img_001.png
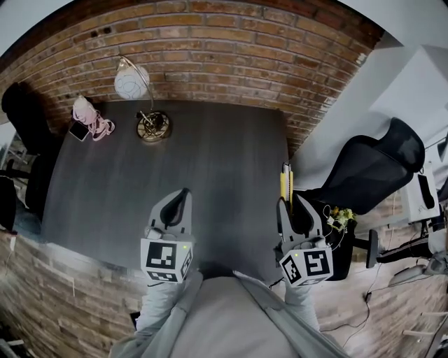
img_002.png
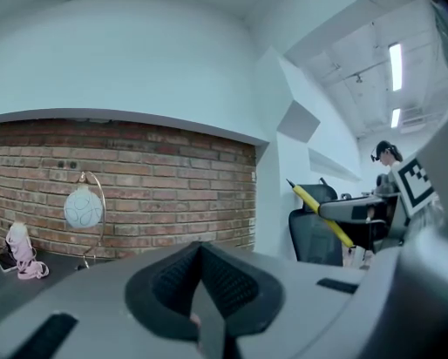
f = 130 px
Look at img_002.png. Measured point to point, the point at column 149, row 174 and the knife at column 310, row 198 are 61.3 cm apart.
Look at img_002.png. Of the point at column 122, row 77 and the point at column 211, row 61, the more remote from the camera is the point at column 211, row 61.
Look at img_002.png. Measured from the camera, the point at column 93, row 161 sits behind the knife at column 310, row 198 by 20.3 cm.
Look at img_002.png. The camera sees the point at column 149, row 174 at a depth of 56.0 cm.
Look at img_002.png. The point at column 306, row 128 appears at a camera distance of 86.4 cm.
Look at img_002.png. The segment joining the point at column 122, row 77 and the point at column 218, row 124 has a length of 51.2 cm.
